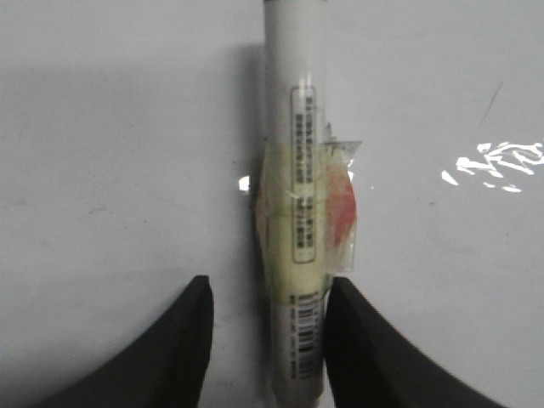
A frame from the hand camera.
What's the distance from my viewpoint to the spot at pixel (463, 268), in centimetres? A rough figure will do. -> It's about 14 centimetres away.
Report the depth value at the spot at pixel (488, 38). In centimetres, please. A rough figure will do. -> Depth: 13 centimetres.
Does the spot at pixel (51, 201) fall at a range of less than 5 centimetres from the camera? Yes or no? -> No
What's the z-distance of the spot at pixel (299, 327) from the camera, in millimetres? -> I'd estimate 103 millimetres.
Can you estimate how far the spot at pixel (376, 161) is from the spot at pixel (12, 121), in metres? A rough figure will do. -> Looks like 0.10 metres.
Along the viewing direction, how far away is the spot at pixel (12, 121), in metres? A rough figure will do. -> Depth: 0.11 metres.
